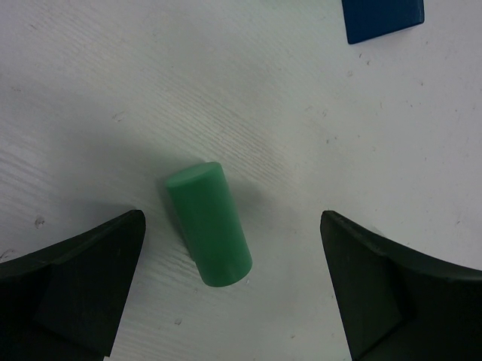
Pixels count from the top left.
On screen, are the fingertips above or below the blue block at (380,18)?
Below

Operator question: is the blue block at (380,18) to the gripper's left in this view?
Nope

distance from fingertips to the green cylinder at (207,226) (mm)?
15mm

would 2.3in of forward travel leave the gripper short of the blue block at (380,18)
Yep

